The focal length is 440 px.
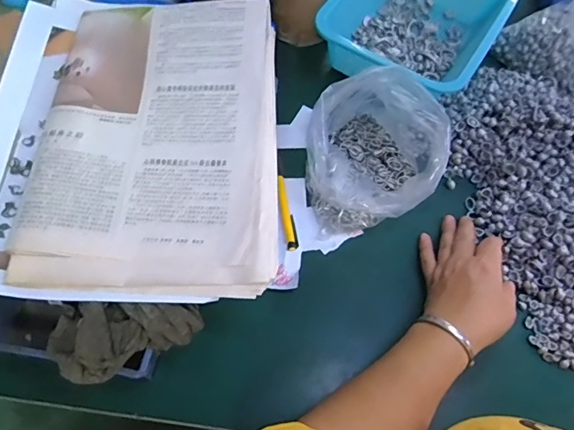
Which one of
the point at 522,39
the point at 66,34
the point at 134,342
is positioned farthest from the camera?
the point at 522,39

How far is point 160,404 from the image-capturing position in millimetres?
377

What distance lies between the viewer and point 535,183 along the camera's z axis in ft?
1.591

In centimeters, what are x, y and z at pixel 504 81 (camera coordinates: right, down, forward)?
(26.8, -16.5, 53.9)

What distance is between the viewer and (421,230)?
0.471 meters

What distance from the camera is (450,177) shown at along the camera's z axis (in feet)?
1.649

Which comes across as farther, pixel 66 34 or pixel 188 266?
pixel 66 34

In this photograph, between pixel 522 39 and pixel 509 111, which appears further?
pixel 522 39

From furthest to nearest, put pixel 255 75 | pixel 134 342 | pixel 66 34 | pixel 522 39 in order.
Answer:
1. pixel 522 39
2. pixel 66 34
3. pixel 255 75
4. pixel 134 342

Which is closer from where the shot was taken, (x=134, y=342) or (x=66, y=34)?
(x=134, y=342)

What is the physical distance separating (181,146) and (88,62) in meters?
0.129

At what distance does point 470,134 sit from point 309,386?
0.333 m

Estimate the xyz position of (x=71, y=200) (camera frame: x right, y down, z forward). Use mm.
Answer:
(-173, -12, 350)

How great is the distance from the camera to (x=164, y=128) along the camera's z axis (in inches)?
15.30

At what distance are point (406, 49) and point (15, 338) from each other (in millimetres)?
561

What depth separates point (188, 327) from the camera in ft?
1.134

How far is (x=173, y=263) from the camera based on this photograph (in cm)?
34.1

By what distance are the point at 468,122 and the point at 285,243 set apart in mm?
260

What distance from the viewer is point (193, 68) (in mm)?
405

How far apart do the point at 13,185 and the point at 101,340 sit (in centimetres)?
15.2

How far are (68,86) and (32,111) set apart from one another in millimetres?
38

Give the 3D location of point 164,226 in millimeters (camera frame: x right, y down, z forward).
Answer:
(-99, 9, 352)

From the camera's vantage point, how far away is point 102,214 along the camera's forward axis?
352 mm
